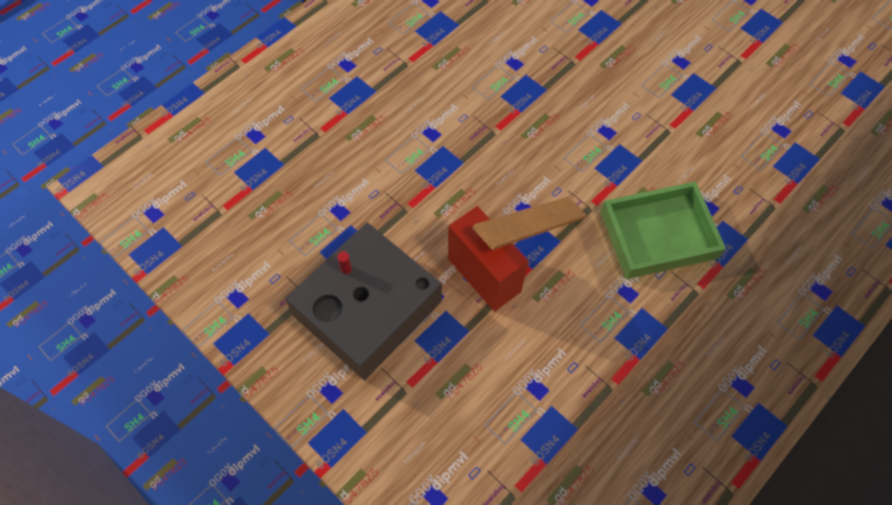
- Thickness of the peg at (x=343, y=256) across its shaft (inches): 0.6 inches
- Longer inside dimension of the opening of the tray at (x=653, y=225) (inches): 5.3 inches
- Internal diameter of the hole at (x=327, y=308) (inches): 1.6 inches
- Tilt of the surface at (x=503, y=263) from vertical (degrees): 90°
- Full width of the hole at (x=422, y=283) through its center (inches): 0.8 inches
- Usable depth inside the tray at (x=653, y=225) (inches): 1.0 inches
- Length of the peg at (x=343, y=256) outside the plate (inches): 1.6 inches
